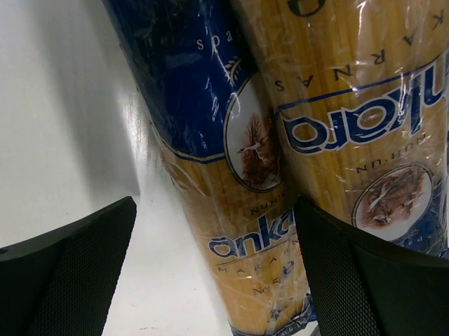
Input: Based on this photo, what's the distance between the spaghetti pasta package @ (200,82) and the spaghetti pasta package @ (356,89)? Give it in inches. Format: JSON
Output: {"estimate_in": 2.0}
